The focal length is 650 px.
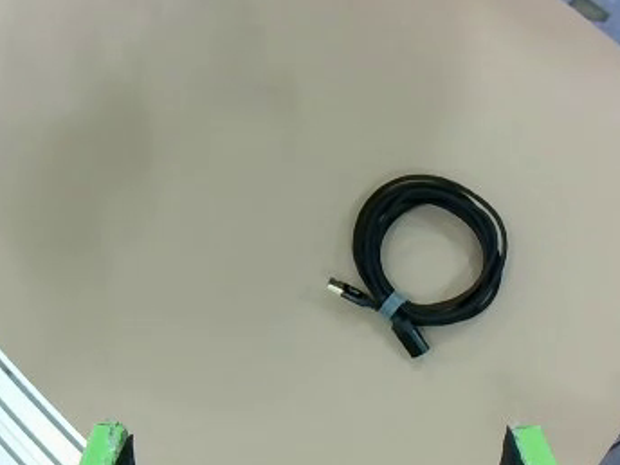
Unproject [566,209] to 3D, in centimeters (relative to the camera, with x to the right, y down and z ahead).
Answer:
(22.3, -2.1, 54.2)

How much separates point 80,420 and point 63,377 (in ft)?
0.125

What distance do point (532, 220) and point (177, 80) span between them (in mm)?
335

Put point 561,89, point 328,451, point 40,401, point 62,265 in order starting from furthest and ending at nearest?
point 40,401 → point 561,89 → point 62,265 → point 328,451

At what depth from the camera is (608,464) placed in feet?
4.323

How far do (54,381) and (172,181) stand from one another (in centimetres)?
19.4

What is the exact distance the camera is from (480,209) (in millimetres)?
517

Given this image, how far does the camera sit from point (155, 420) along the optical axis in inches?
19.40

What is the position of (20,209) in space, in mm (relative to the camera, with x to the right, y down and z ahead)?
(-254, -22, 541)

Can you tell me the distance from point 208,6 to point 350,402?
1.261 feet

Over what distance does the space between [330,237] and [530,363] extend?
0.194 m

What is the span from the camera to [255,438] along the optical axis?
0.489m

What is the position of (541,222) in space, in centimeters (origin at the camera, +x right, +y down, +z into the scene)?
(19.8, -1.0, 53.9)

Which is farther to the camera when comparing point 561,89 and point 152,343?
point 561,89

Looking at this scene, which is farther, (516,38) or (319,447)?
(516,38)

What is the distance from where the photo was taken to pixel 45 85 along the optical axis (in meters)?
0.576

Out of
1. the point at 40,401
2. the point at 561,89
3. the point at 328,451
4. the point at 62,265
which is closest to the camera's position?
the point at 328,451

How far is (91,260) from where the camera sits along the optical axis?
1.735 ft

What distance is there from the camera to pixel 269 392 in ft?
1.639

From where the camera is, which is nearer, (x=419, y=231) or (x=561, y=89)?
(x=419, y=231)

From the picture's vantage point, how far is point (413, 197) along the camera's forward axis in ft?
1.720

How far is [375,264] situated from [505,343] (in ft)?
0.408

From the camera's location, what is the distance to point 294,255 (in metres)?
0.530
